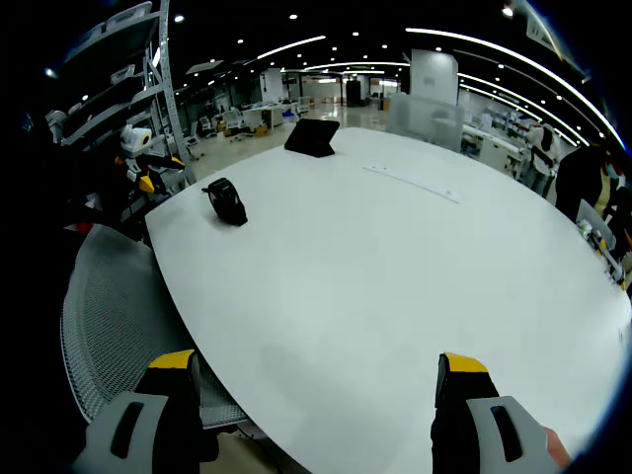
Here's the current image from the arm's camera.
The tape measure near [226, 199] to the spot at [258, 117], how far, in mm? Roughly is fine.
4341 millimetres

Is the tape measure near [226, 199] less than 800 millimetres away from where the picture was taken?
Yes

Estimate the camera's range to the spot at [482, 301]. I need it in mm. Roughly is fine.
228 millimetres

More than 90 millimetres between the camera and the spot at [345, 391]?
Yes

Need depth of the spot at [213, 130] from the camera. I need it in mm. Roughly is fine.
4176 millimetres

